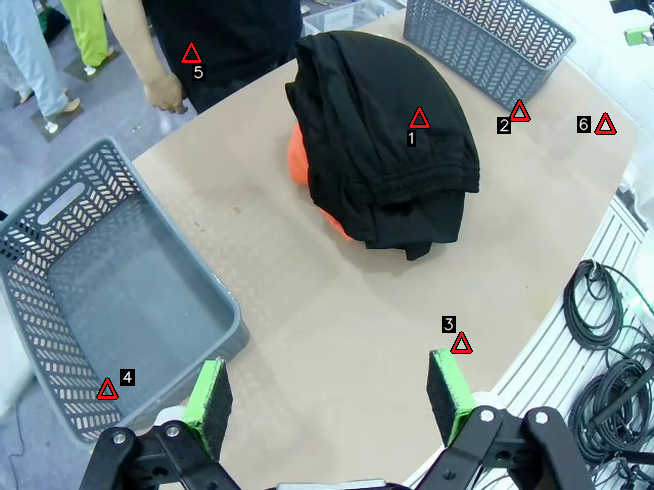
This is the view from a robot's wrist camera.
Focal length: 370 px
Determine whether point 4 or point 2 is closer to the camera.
point 4
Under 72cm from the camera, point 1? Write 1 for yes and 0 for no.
1
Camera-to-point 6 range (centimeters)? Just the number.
61.0
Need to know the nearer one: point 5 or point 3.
point 3
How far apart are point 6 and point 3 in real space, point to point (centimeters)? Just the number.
61.3
